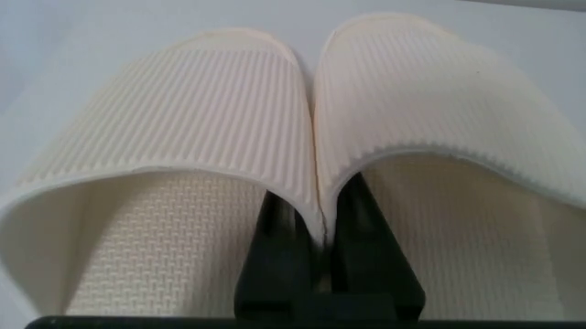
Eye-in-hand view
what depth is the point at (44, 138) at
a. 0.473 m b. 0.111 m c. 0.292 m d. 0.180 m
d
